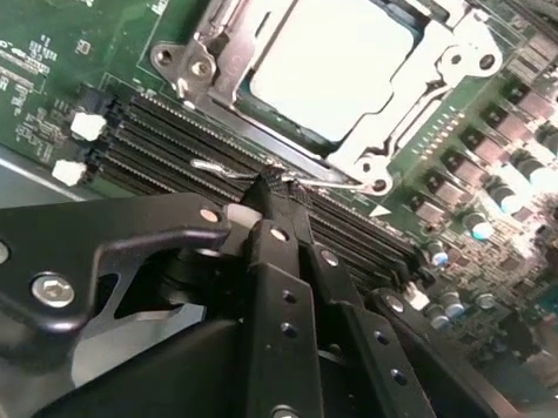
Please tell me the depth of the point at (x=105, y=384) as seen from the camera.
It's about 6.2 centimetres away.

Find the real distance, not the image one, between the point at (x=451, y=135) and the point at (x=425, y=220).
Looks like 3.4 centimetres.

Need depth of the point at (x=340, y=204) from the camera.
Its depth is about 19.2 centimetres.

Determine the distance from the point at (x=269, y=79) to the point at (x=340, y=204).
Around 6.1 centimetres, point to point.

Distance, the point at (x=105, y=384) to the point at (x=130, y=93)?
Straight line: 12.3 centimetres.

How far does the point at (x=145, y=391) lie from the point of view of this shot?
Roughly 6.4 centimetres.

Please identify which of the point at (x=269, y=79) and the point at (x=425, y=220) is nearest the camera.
It looks like the point at (x=269, y=79) is nearer.

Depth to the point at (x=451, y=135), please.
It's 17.8 centimetres away.

